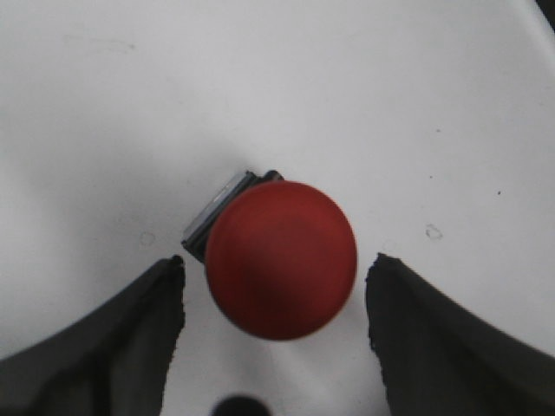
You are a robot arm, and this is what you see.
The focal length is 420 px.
More than 20 mm wide: is that true of the red button? Answer yes or no. yes
Need depth of the red button from the camera. Reply in plain English. 103 mm or so.
